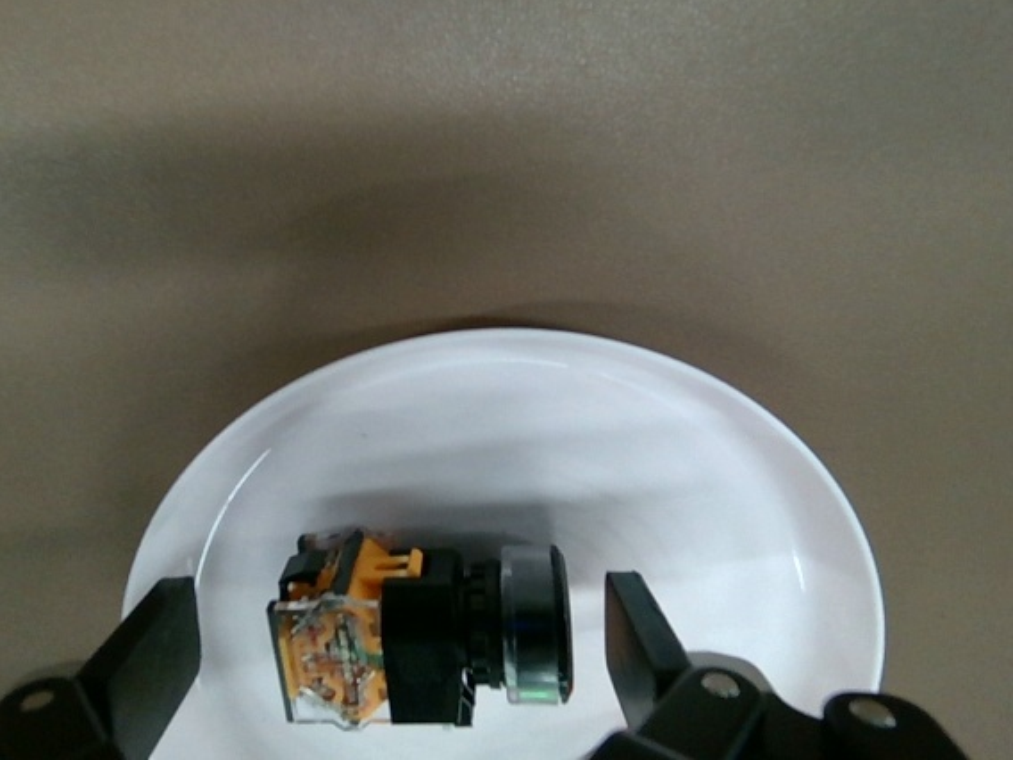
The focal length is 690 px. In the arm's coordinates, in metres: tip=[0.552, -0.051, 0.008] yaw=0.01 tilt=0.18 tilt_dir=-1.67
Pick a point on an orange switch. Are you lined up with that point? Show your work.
Orange switch: pixel (416, 632)
Spot straight below the gripper: (400, 585)
Gap right in the picture ≈ 0.004 m
Gap up in the picture ≈ -0.003 m
Picture right, in the arm's axes = (cos(yaw), sin(yaw)) = (cos(0.01), sin(0.01)) = (1.000, 0.010)
Picture up, in the arm's axes = (-sin(yaw), cos(yaw)) = (-0.010, 1.000)
Move = gap right * picture right + gap up * picture up = 0.004 * (1.000, 0.010) + (-0.003) * (-0.010, 1.000) = (0.004, -0.003) m
Goal = tip + move = (0.552, -0.051) + (0.004, -0.003) = (0.556, -0.054) m
Distance to move = sqrt(0.004^2 + (-0.003)^2) = 0.005 m
Lined up (within 0.02 m)? 0.005 < 0.02, so yes
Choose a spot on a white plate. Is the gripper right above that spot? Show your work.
White plate: pixel (585, 421)
Spot straight below the gripper: (400, 585)
Gap right in the picture ≈ 0.044 m
Gap up in the picture ≈ 0.037 m
Picture right, in the arm's axes = (cos(yaw), sin(yaw)) = (cos(0.01), sin(0.01)) = (1.000, 0.010)
Picture up, in the arm's axes = (-sin(yaw), cos(yaw)) = (-0.010, 1.000)
Move = gap right * picture right + gap up * picture up = 0.044 * (1.000, 0.010) + 0.037 * (-0.010, 1.000) = (0.044, 0.037) m
Goal = tip + move = (0.552, -0.051) + (0.044, 0.037) = (0.596, -0.014) m
Distance to move = sqrt(0.044^2 + 0.037^2) = 0.057 m
Lined up (within 0.02 m)? 0.057 >= 0.02, so no
